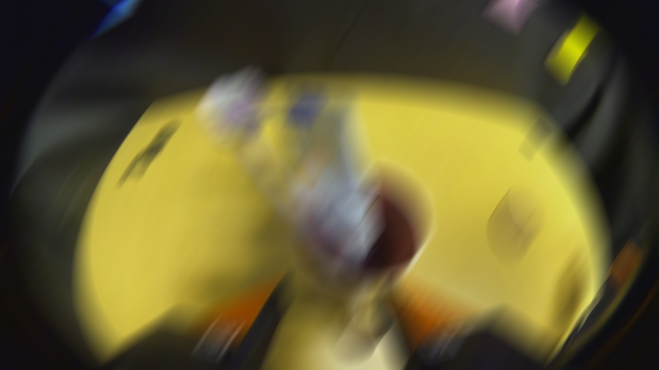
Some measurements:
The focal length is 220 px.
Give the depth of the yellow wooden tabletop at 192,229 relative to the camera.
It's roughly 19.7 cm from the lens.
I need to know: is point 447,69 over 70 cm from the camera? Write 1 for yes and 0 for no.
0
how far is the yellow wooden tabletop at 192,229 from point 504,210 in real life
They're about 40.6 cm apart.
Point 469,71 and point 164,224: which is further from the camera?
Point 469,71 lies farther out.
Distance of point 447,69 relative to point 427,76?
Close to 4.7 cm.
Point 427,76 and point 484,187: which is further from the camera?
Point 427,76, it's more distant.
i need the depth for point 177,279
Point 177,279 sits about 15.9 cm away.
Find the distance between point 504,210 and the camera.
22.4 cm from the camera.
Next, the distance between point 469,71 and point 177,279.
My estimate is 59.4 cm.
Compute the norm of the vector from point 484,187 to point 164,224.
Close to 43.2 cm.
